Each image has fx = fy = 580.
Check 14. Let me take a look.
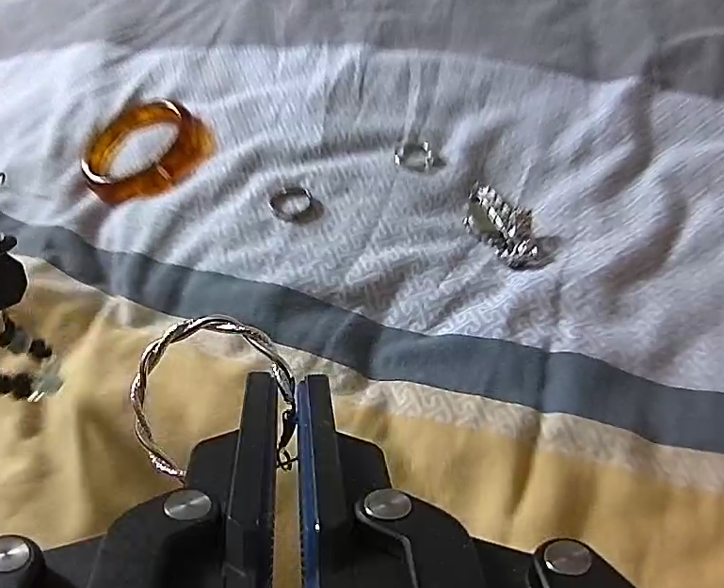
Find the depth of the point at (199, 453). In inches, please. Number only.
3.7
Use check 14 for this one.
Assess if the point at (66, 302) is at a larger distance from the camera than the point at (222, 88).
No
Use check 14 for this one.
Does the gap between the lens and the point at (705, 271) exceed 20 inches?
No
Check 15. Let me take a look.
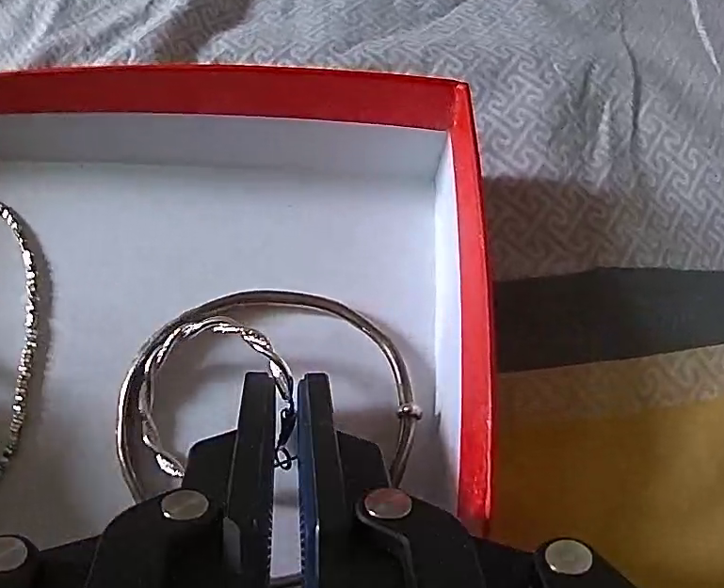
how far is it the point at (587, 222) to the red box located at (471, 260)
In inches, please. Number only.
2.2
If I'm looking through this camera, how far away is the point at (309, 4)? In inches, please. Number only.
7.3
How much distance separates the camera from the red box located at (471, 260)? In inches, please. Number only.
4.3
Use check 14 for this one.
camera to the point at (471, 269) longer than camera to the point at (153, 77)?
No
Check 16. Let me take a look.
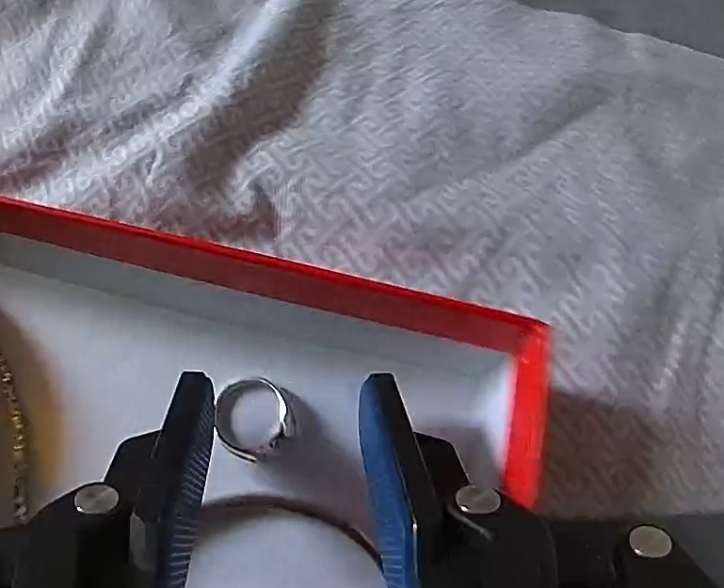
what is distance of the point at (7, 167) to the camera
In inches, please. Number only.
5.8
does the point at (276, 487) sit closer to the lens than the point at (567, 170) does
Yes
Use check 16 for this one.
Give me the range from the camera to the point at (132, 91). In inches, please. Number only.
6.3
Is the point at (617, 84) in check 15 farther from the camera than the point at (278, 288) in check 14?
No
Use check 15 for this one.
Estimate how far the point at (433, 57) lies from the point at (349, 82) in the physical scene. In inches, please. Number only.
2.3
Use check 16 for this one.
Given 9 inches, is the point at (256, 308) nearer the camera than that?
Yes
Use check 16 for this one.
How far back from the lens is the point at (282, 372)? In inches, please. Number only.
5.3
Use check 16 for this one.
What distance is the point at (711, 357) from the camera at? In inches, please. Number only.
5.6
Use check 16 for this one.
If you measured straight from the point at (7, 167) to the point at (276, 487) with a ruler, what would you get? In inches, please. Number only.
4.8
